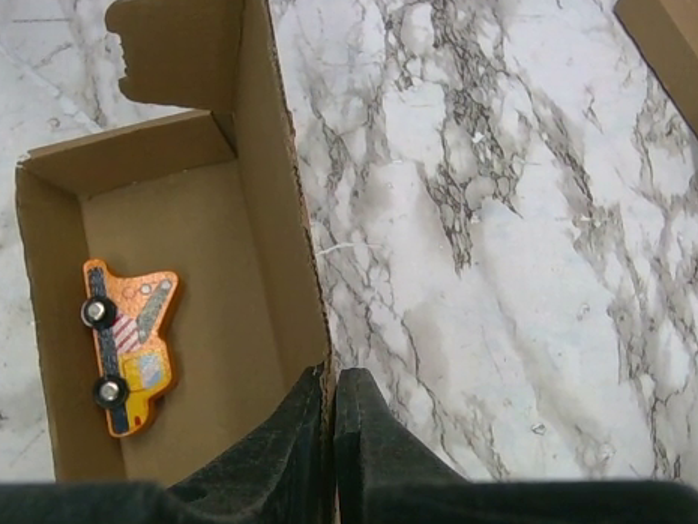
Report fingertip-to-orange toy car range.
Answer: Distance is 17.8 cm.
Of the box near (661,9) and the cardboard near (189,192), which is nearer to your fingertips?
Answer: Looks like the cardboard.
